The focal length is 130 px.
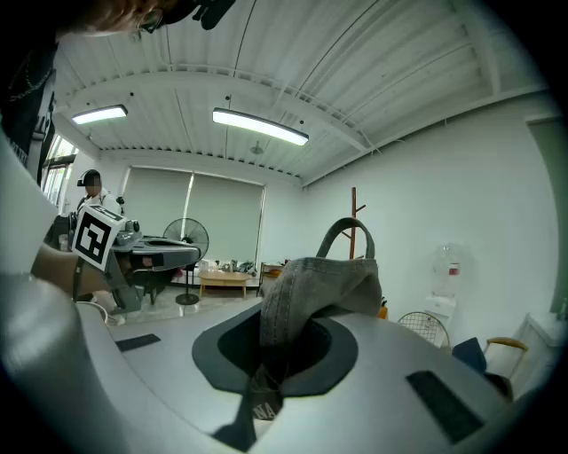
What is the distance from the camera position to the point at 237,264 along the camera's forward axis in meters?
2.92

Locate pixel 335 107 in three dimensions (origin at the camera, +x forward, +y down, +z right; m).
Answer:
(1.240, -1.470, 0.636)

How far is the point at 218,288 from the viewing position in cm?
261.7

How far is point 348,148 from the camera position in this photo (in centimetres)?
194.2

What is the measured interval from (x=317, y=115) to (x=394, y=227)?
64.72 inches

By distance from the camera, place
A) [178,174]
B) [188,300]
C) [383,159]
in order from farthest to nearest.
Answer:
[178,174]
[188,300]
[383,159]

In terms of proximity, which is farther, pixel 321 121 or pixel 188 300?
pixel 188 300

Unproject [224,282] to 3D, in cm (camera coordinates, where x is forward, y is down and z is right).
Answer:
(217.7, 94.6, -102.9)

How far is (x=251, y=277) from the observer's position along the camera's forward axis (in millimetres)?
2688

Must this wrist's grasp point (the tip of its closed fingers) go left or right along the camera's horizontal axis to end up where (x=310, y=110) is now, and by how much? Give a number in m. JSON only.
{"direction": "right", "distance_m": 0.319}

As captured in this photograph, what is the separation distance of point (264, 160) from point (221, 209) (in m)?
1.45

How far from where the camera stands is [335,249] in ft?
7.54

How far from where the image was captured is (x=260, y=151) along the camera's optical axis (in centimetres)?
181.2

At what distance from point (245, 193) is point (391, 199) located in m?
2.85

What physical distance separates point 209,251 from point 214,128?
2.38 meters

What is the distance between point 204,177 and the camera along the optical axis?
269.8 centimetres

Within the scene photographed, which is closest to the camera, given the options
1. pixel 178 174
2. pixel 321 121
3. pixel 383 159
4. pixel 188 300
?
pixel 321 121

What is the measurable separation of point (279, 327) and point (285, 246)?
3.24 m

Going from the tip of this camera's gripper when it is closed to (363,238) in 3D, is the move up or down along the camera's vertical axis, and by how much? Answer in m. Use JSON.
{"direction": "down", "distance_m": 0.094}

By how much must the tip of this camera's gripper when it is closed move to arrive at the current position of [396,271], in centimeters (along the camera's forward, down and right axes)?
(117.3, 45.6, 134.4)

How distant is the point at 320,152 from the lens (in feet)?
7.17

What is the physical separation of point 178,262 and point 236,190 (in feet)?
10.17

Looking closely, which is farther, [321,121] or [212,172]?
[212,172]

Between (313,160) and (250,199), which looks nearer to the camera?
(313,160)

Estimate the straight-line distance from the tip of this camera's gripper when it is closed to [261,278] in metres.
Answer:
2.92

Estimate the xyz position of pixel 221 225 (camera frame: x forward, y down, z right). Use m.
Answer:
(2.839, -0.072, -1.377)

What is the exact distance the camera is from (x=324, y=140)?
73.86 inches
